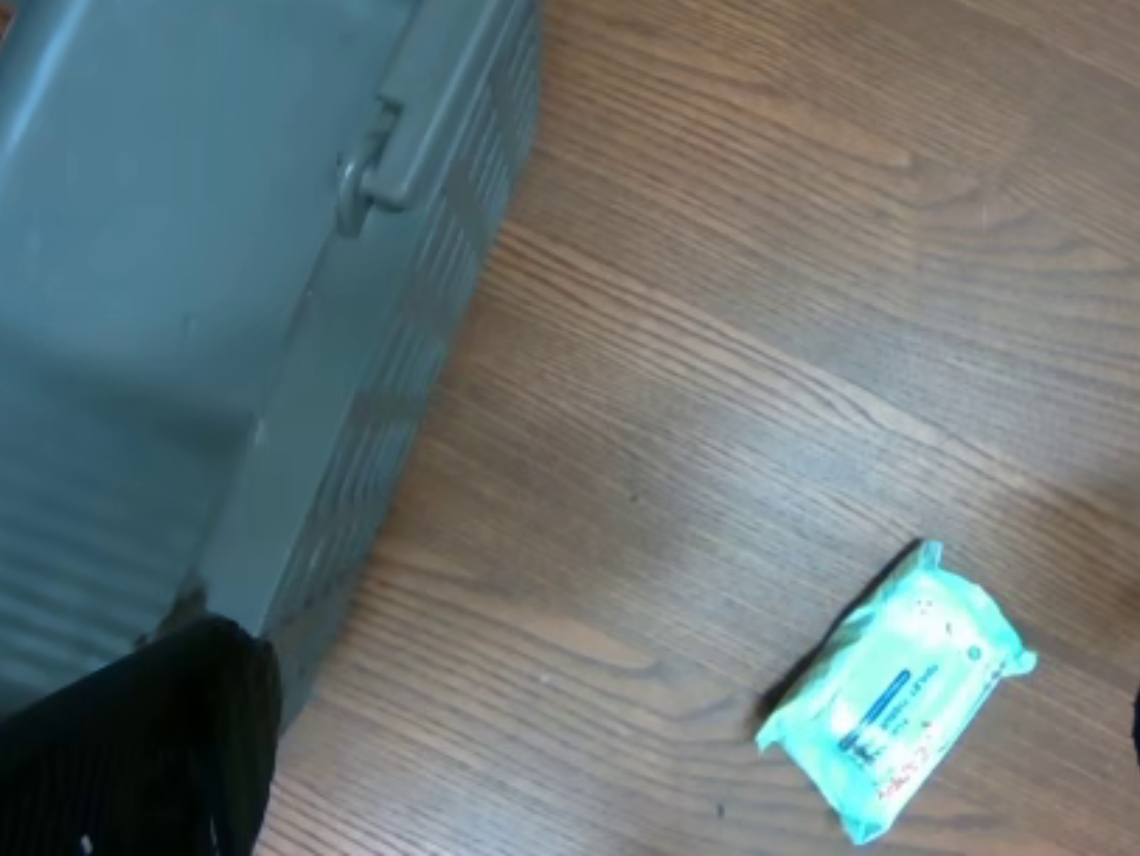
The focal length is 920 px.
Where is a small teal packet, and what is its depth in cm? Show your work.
Position in the image: (874, 714)
Edge pixels: (814, 782), (983, 594)
Size in the image = √((983 − 814)² + (782 − 594)²) = 253 px
Physical size ≈ 11.7 cm
Distance = focal length × physical size / size in the image = 920 × 11.7 / 253 = 42.5 cm
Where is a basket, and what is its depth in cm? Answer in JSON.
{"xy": [169, 54], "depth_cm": 44.1}
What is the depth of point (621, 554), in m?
0.442
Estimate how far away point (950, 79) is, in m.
0.477
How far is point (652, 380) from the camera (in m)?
0.451
